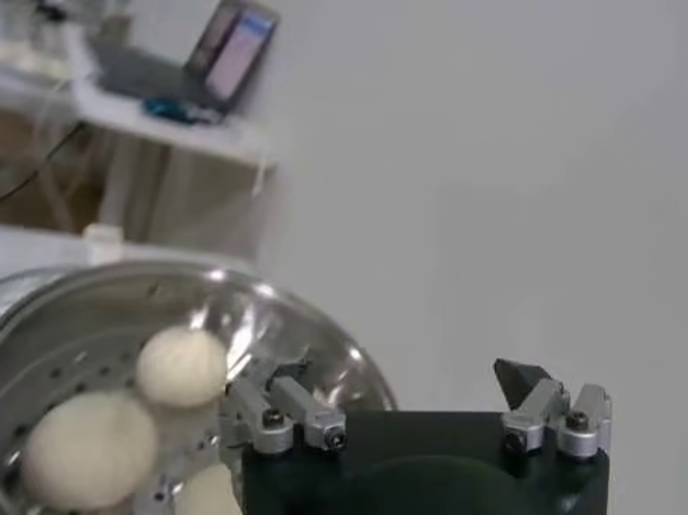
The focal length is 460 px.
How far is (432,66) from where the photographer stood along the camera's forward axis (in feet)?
2.020

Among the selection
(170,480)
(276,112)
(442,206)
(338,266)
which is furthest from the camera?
(276,112)

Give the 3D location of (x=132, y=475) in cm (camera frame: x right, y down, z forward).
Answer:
(-13.6, 14.1, 30.8)

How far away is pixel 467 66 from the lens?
1.847 ft

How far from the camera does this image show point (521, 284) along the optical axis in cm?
46.6

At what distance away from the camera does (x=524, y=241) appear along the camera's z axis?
0.469 metres

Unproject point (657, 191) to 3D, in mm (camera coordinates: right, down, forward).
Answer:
(269, -57, 367)

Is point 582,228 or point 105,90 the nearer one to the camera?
point 582,228

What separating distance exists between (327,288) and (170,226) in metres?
0.867

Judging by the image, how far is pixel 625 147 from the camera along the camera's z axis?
15.49 inches

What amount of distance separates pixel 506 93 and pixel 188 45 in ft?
3.724

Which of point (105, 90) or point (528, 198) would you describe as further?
point (105, 90)

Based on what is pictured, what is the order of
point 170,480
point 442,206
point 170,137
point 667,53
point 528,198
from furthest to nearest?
point 170,137 → point 442,206 → point 528,198 → point 667,53 → point 170,480

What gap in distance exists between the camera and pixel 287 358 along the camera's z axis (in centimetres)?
48.8

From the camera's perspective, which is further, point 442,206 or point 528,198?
point 442,206

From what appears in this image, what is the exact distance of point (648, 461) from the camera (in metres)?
0.351

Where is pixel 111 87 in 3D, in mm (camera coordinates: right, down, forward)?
(-419, -309, 873)

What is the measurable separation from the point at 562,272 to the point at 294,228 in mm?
536

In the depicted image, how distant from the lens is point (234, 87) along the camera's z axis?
1.068 m

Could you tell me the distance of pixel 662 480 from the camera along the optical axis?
0.342m

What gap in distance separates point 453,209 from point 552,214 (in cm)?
13.5

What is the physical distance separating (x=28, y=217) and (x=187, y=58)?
3.074 feet

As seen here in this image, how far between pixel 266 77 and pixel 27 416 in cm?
85.7
